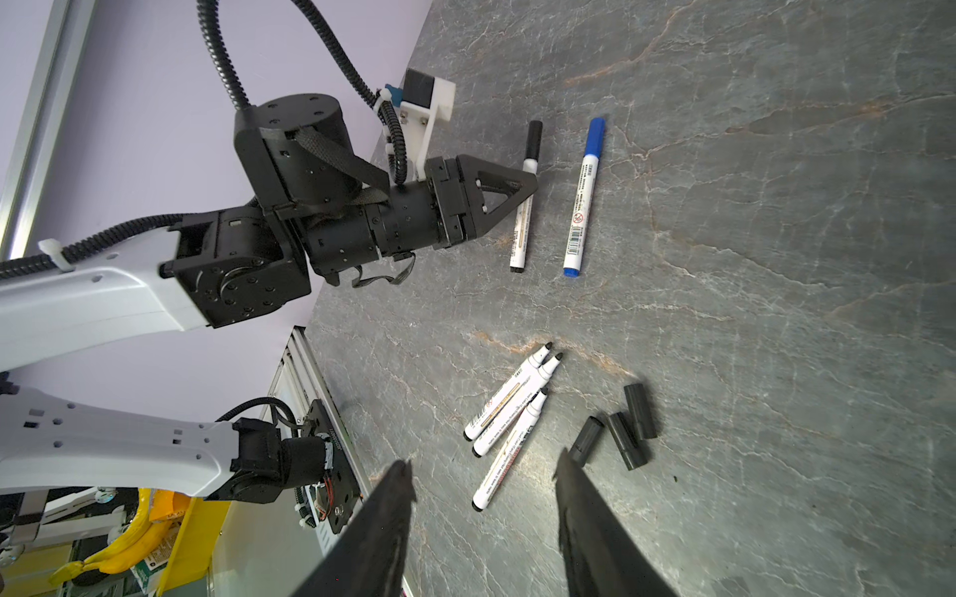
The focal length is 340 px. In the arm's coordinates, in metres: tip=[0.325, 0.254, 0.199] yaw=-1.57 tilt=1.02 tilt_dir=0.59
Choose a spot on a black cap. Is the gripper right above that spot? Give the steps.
Black cap: at (635, 394)
Where the gripper would land: (664, 435)
Gap right in the image ≈ -0.012 m
Gap up in the image ≈ 0.024 m
Image right, in the arm's axes = (cos(yaw), sin(yaw)) = (cos(-1.57), sin(-1.57)) = (0.001, -1.000)
Image up, in the arm's axes = (-sin(yaw), cos(yaw)) = (1.000, 0.001)
Move = gap right * image right + gap up * image up = -0.012 * (0.001, -1.000) + 0.024 * (1.000, 0.001) = (0.024, 0.012) m
New position = tip + move = (0.325, 0.254) + (0.024, 0.012) = (0.349, 0.266) m
Distance to move = sqrt(0.024^2 + 0.012^2) = 0.027 m
Lined up (within 0.02 m)? 0.027 >= 0.02, so no
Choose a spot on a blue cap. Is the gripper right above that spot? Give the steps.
Blue cap: at (595, 131)
Where the gripper would land: (664, 435)
Gap right in the image ≈ -0.017 m
Gap up in the image ≈ 0.238 m
Image right, in the arm's axes = (cos(yaw), sin(yaw)) = (cos(-1.57), sin(-1.57)) = (0.001, -1.000)
Image up, in the arm's axes = (-sin(yaw), cos(yaw)) = (1.000, 0.001)
Move = gap right * image right + gap up * image up = -0.017 * (0.001, -1.000) + 0.238 * (1.000, 0.001) = (0.238, 0.017) m
New position = tip + move = (0.325, 0.254) + (0.238, 0.017) = (0.563, 0.271) m
Distance to move = sqrt(0.238^2 + 0.017^2) = 0.239 m
Lined up (within 0.02 m)? 0.239 >= 0.02, so no
